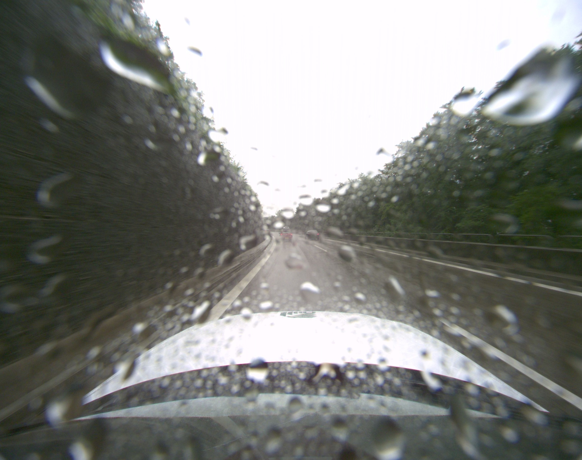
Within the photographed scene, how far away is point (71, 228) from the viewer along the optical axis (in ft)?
11.0

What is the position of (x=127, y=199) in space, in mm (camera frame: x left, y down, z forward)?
(3589, -627, 4671)

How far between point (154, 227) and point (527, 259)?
38.6 ft

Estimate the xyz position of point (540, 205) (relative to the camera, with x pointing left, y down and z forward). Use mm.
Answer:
(-13909, -1294, 12336)

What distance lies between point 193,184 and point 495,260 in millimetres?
12295

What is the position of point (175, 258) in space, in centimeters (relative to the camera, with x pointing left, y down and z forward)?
(317, 78, 575)

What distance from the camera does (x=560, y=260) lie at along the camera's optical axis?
661 cm

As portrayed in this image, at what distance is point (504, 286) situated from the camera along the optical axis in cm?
570

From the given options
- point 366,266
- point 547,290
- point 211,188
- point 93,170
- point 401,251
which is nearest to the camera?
point 93,170

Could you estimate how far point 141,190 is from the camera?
522 centimetres

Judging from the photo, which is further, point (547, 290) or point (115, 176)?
point (547, 290)

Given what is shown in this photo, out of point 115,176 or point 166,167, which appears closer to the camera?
point 115,176

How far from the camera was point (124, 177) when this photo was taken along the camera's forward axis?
15.6 ft

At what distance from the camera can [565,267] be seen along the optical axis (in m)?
6.45

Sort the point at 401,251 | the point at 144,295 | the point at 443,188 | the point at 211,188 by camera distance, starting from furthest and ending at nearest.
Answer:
the point at 443,188
the point at 401,251
the point at 211,188
the point at 144,295

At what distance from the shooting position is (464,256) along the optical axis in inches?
402

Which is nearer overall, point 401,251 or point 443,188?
point 401,251

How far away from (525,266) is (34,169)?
12.6 meters

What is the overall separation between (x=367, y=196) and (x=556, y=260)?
4167 centimetres

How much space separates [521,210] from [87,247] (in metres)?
20.1

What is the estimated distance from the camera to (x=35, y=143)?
3.09 m

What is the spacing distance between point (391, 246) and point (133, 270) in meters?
17.1

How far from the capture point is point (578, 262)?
616 cm
